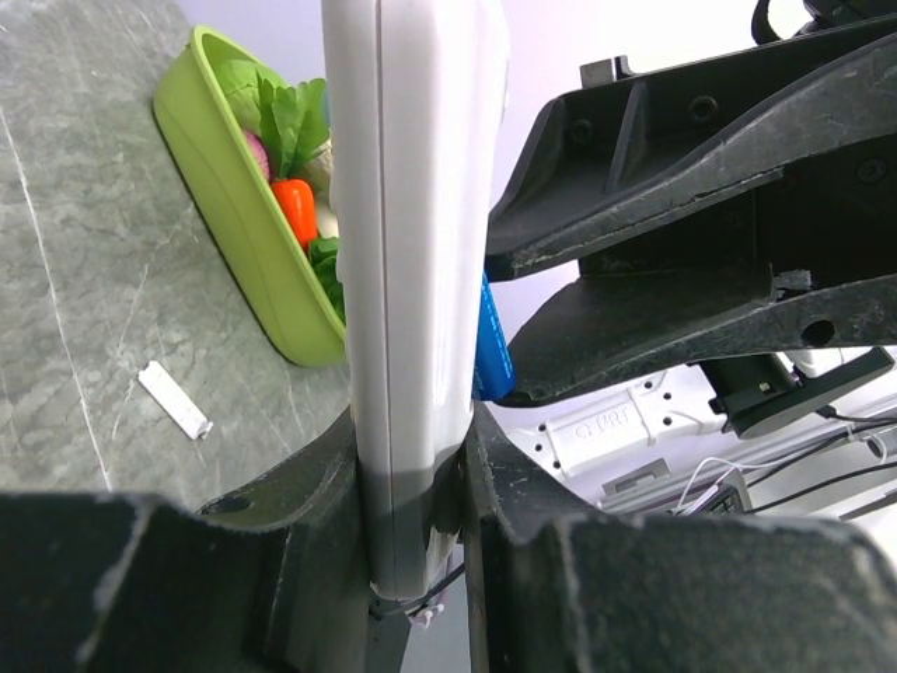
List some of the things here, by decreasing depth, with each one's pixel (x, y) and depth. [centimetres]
green leafy vegetable: [237, 79]; 51.4 cm
orange carrot: [295, 196]; 51.3 cm
pink radish: [252, 140]; 50.5 cm
green leafy vegetable: [295, 131]; 50.5 cm
green leafy vegetable: [323, 253]; 49.6 cm
green plastic basket: [234, 199]; 48.4 cm
small white plastic strip: [154, 379]; 36.1 cm
blue plastic object: [494, 377]; 11.2 cm

